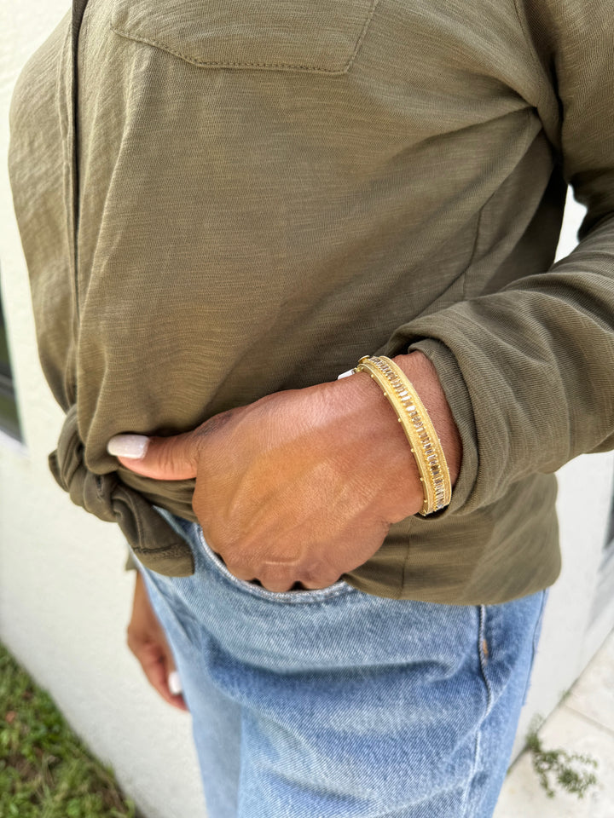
closer one? the knotted fabric knot at x=118, y=506 / the beaded gold bangle at x=414, y=429 beaded gold bangle
how far away is the knotted fabric knot at x=118, y=506 from the beaded gold bangle at x=414, y=429
[millimeters] Number only. 164
How far away from the viewer does the spot at x=315, y=645 sit? [millimeters] Number only. 404
Tell me the distance from the viewpoint to the spot at x=367, y=290. [millimeters] Number only. 370
Could you work out the distance between the spot at x=90, y=486 and the spot at x=315, y=645? [millimeters] Number only. 126
